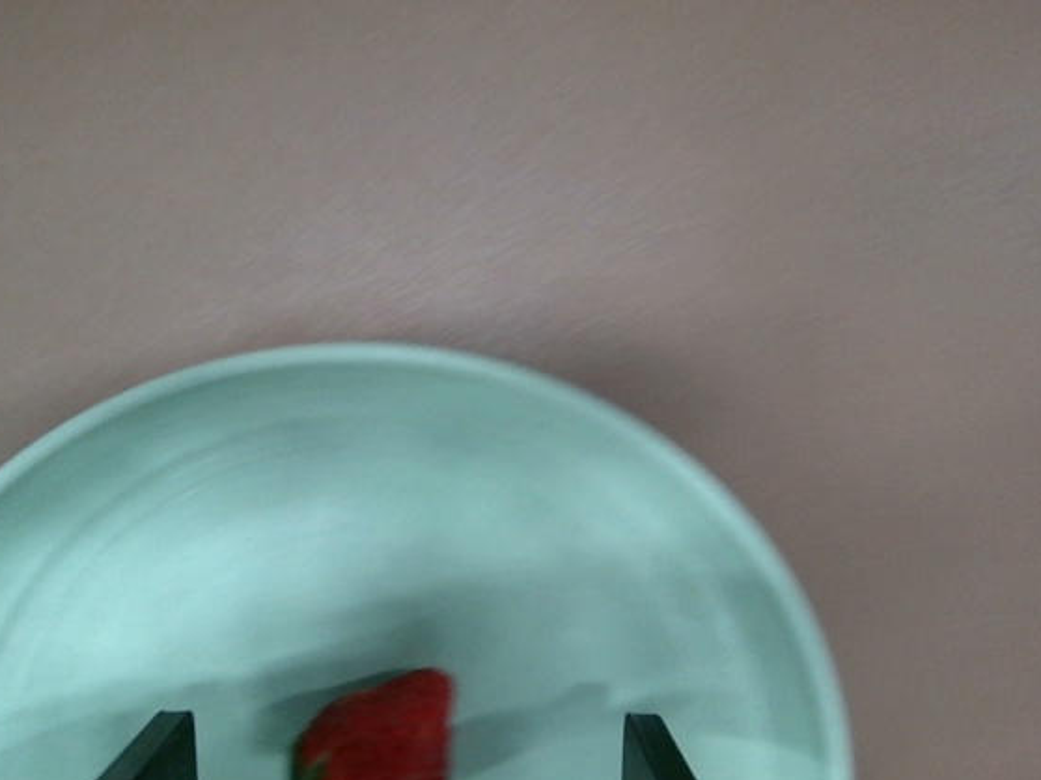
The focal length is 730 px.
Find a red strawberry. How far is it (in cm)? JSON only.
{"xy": [374, 754], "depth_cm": 14.3}
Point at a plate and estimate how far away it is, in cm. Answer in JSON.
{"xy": [267, 530], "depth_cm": 14.5}
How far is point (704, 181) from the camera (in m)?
0.154
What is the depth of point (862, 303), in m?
0.161
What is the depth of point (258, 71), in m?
0.144
